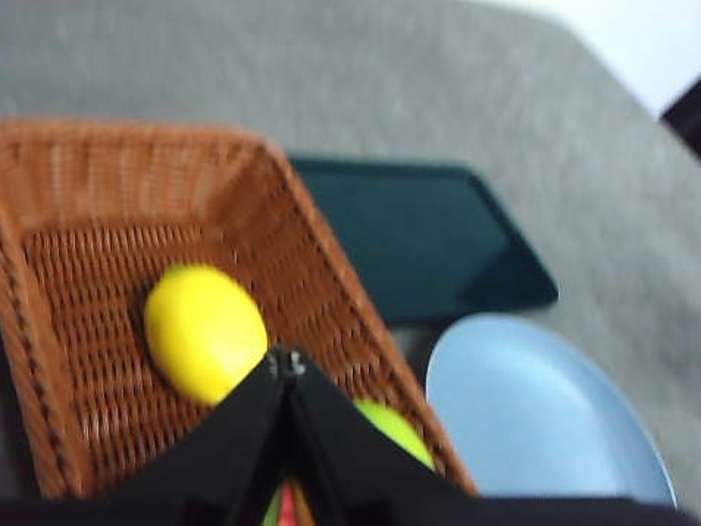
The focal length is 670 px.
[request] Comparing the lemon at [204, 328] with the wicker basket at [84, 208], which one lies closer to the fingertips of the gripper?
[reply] The lemon
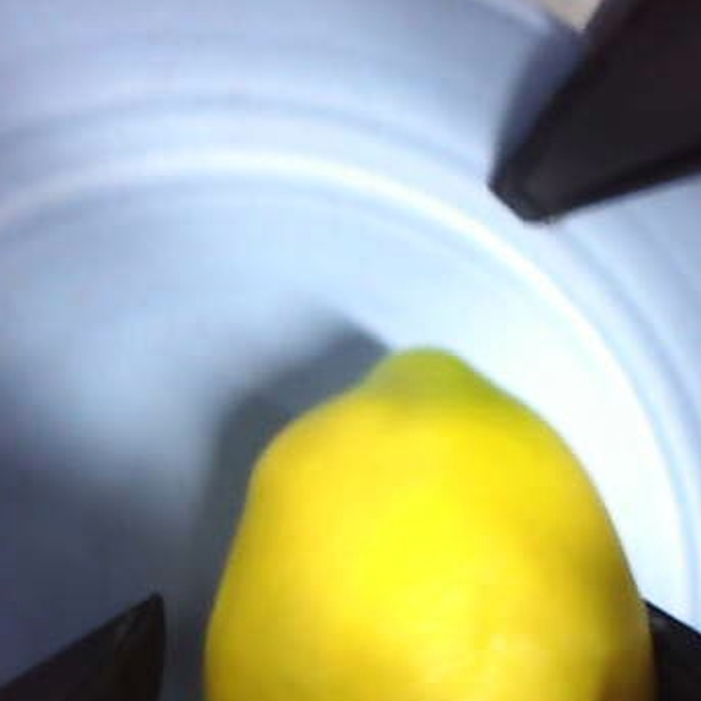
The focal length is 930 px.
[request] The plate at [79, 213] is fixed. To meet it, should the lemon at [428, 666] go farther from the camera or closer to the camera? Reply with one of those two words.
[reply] Farther
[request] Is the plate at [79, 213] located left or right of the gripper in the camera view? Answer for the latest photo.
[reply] Left
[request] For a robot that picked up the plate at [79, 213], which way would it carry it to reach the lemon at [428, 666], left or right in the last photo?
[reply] Right
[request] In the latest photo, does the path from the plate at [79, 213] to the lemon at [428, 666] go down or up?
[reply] Down
